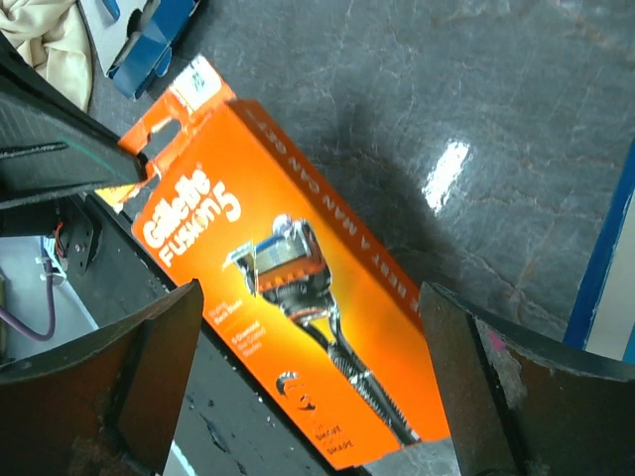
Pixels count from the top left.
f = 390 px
1. The orange box at (310, 301): nearer than 20 millimeters to the end effector's fingertips? (Y/N)
N
